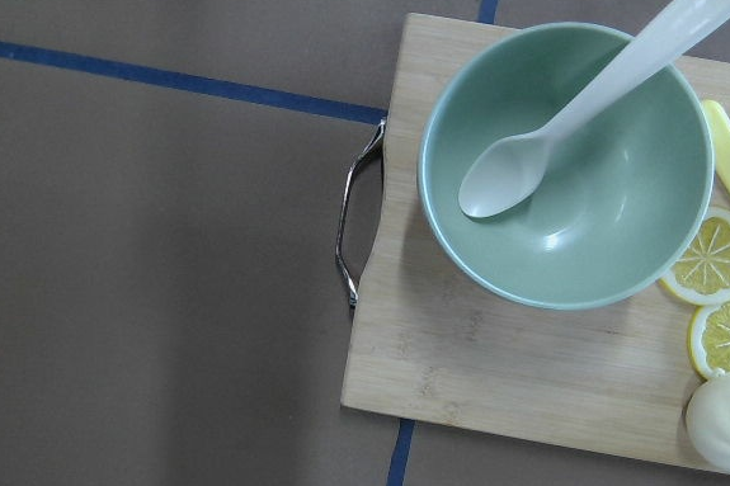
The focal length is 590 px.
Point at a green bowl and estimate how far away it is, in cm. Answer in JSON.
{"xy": [617, 207], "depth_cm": 31.9}
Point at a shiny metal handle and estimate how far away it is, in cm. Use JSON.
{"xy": [372, 150], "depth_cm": 36.0}
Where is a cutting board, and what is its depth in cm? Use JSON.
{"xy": [442, 353], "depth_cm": 35.7}
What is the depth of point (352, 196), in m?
0.36
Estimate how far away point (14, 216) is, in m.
0.37
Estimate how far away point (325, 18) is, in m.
0.36
